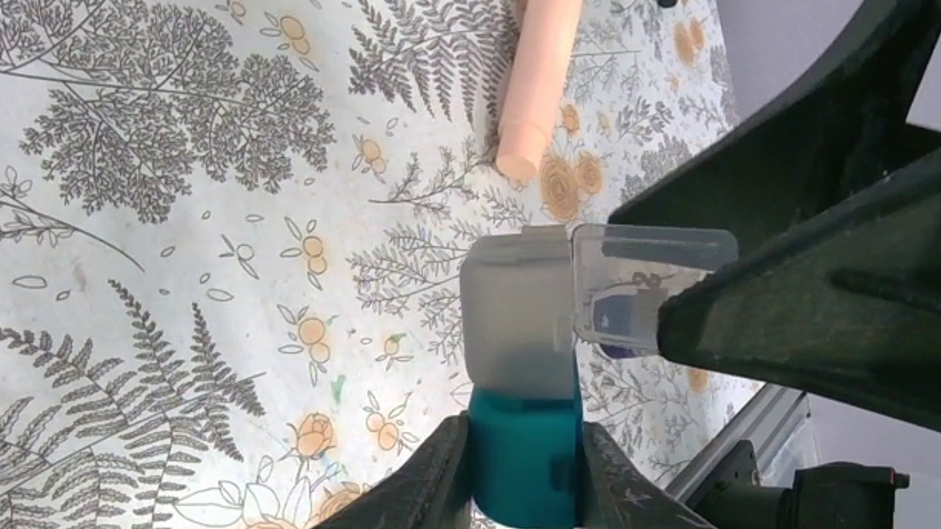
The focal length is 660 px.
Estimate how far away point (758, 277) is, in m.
0.122
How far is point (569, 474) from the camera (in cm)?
12.8
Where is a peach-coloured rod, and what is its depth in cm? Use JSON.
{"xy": [518, 151], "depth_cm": 36.8}
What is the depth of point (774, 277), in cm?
12.2
